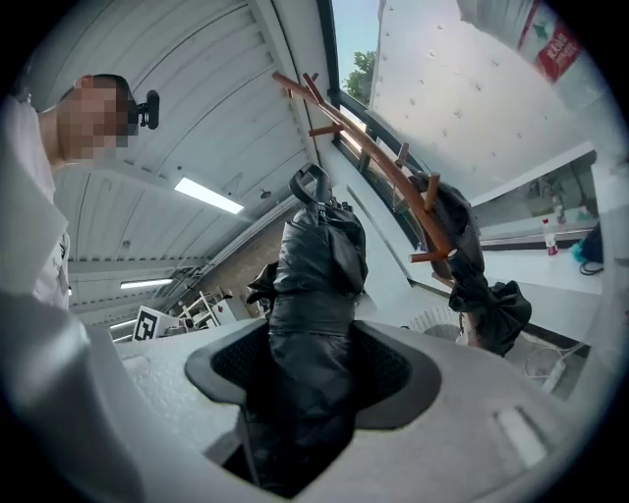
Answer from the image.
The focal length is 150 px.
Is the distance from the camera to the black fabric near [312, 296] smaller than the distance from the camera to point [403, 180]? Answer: yes
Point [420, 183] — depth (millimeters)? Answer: 273 mm
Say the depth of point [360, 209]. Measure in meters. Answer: 2.089 m
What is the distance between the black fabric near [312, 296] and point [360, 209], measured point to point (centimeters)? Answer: 219.9 cm
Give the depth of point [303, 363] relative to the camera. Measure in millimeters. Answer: 80 mm
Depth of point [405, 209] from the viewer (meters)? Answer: 1.755 m
